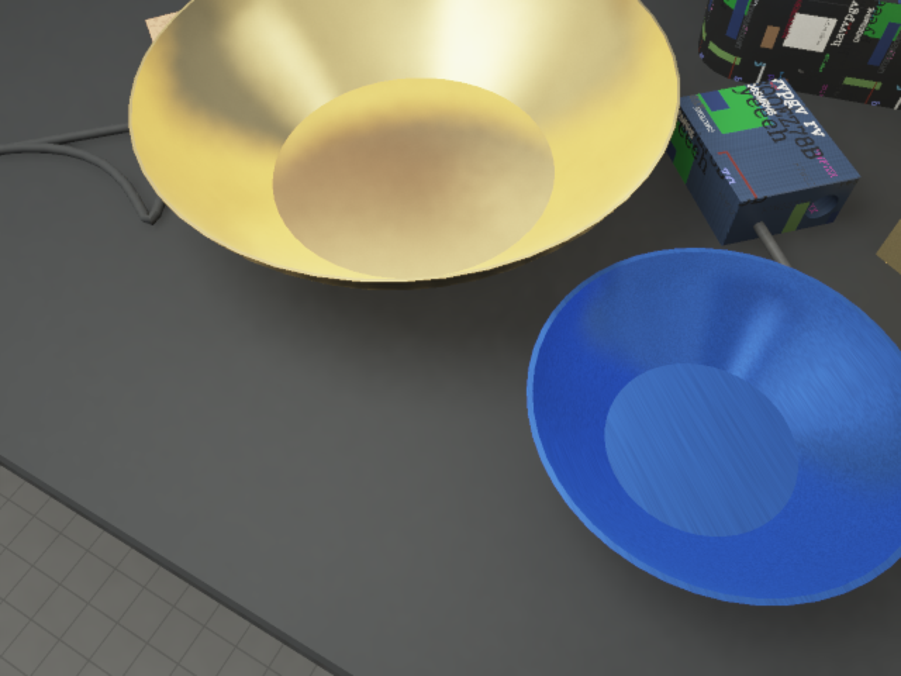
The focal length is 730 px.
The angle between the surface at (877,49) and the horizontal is 90°.
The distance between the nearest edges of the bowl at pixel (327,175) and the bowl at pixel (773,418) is 17 mm.
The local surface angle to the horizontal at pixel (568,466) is 50°.
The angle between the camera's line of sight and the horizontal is 57°.
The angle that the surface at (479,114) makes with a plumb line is 90°.
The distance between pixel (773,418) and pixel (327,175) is 252 mm.
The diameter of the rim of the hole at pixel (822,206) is 16 mm.
